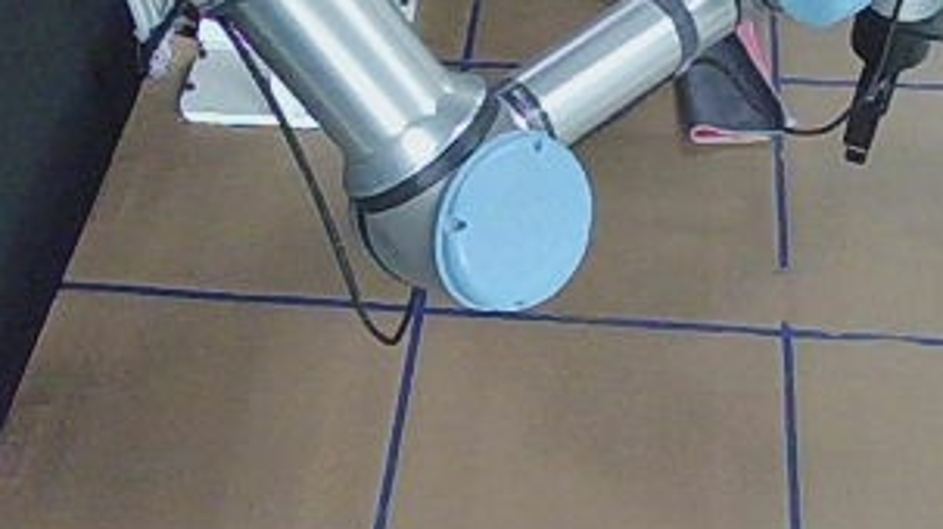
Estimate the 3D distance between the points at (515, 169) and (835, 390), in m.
0.60
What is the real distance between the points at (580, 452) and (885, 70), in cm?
46.9
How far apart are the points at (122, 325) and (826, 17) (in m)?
0.80
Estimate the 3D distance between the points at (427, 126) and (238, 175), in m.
0.74
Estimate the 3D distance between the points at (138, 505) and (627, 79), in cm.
62.4
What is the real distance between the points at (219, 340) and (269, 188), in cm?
22.2
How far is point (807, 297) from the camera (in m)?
1.27
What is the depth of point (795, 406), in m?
1.19
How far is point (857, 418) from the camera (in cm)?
118.1
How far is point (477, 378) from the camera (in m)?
1.20
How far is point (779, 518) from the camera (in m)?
1.11
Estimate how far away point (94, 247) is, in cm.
130.5
